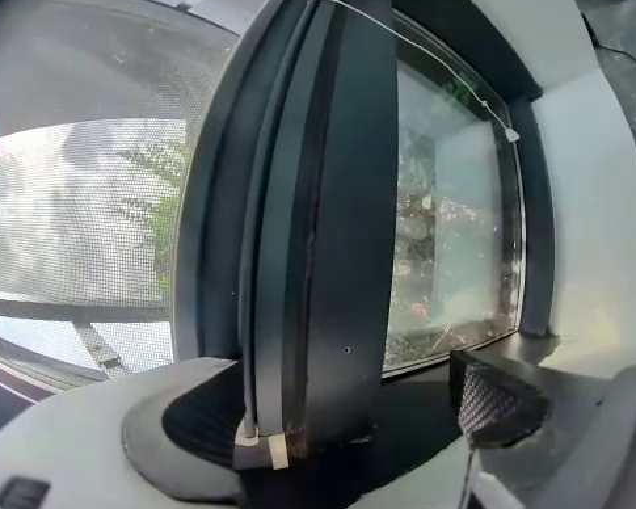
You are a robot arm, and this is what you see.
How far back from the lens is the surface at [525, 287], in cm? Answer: approximately 35.3 centimetres
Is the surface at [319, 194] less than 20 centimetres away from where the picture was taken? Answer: yes
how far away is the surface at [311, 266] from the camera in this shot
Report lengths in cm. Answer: approximately 11.3 centimetres
